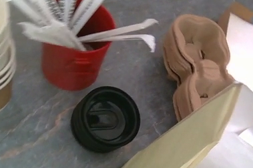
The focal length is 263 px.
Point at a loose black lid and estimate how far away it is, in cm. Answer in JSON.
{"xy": [105, 118], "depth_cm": 37.9}
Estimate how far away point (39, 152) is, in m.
0.370
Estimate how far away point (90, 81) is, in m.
0.421
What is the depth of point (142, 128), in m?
0.447
